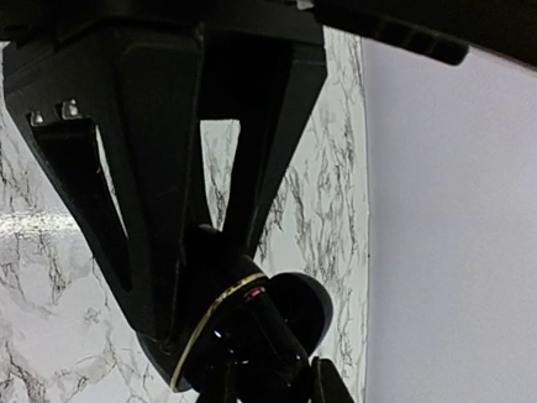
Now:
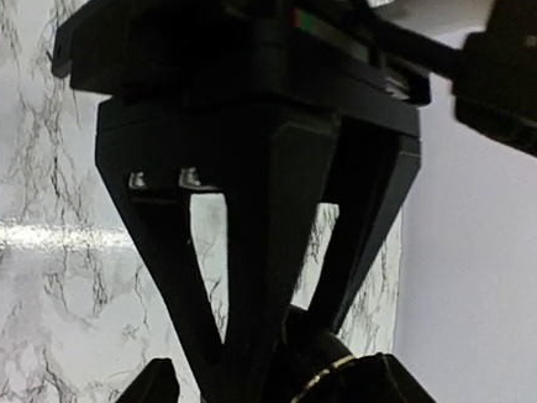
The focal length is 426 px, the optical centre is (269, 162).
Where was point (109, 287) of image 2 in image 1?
[65, 272]
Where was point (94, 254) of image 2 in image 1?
[47, 239]
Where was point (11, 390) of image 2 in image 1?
out of view
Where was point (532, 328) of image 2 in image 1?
[507, 283]
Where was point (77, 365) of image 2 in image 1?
[41, 355]
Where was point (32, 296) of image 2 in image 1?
out of view
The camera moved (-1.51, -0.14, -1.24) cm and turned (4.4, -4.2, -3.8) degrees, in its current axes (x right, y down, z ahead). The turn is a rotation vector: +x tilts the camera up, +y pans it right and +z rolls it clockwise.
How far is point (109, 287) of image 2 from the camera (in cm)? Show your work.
In image 1: (65, 272)
Lens distortion: too large to triangulate
Depth by eye ~ 32.6 cm
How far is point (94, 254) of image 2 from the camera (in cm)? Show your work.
In image 1: (47, 239)
Lens distortion: too large to triangulate
Depth by eye ~ 31.8 cm
